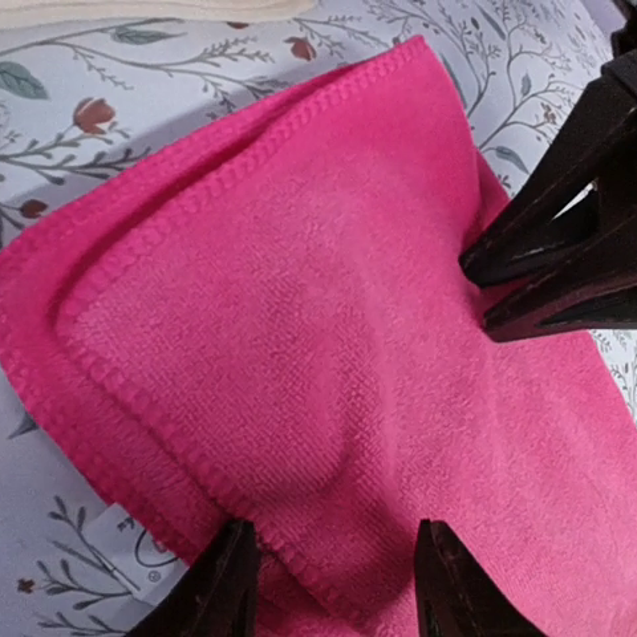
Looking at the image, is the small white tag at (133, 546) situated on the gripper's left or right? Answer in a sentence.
The side of the gripper that the small white tag at (133, 546) is on is the left.

